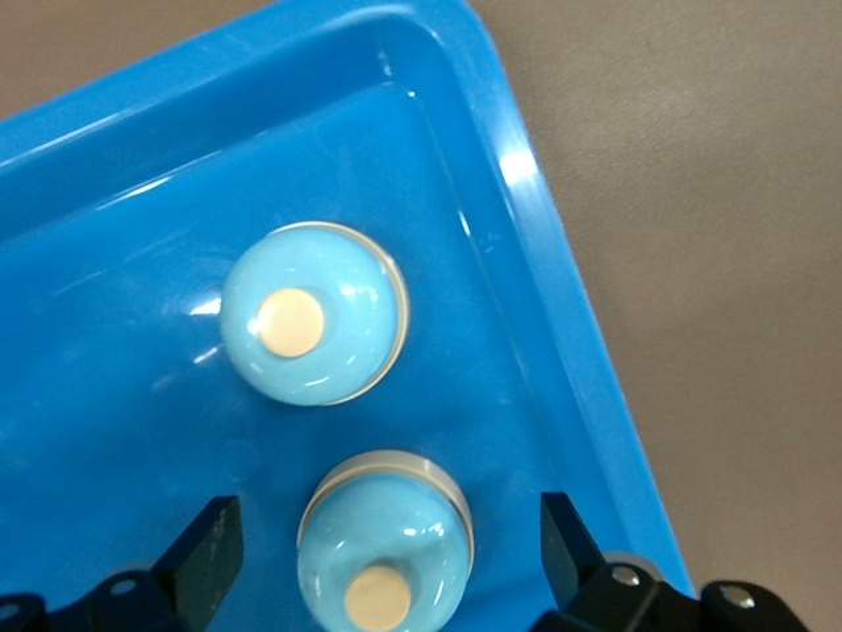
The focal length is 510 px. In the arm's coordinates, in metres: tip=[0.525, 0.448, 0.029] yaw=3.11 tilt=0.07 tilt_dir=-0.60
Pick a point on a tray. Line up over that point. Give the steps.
Tray: pixel (363, 115)
Spot straight below the gripper: (390, 502)
Offset right in the image ≈ -0.010 m
Offset up in the image ≈ 0.131 m
Image right, in the arm's axes = (cos(yaw), sin(yaw)) = (cos(3.11), sin(3.11)) = (-1.000, 0.032)
Image up, in the arm's axes = (-sin(yaw), cos(yaw)) = (-0.032, -1.000)
Move = offset right × image right + offset up × image up = -0.010 × (-1.000, 0.032) + 0.131 × (-0.032, -1.000) = (0.006, -0.131) m
Goal = tip + move = (0.525, 0.448) + (0.006, -0.131) = (0.531, 0.317) m
Length of the move = √(0.006² + (-0.131)²) = 0.131 m
Lined up already (within 0.02 m)? 0.131 ≥ 0.02, so no
